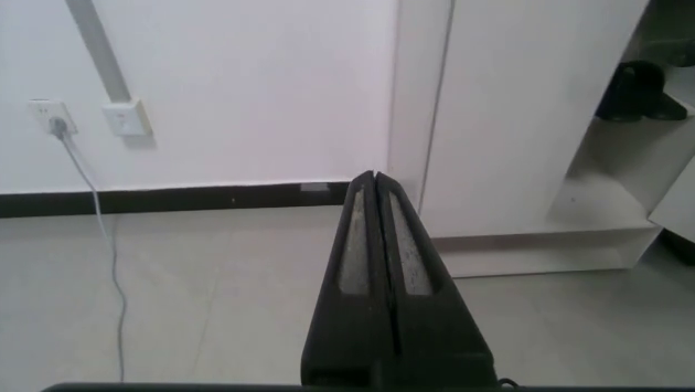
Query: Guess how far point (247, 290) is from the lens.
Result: About 651 mm.
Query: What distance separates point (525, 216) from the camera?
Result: About 587 mm.
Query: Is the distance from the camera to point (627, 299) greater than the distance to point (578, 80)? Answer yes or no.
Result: Yes.
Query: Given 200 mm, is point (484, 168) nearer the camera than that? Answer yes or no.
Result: No.
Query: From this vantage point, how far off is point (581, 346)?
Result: About 588 mm.
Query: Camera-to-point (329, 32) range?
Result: About 603 mm.
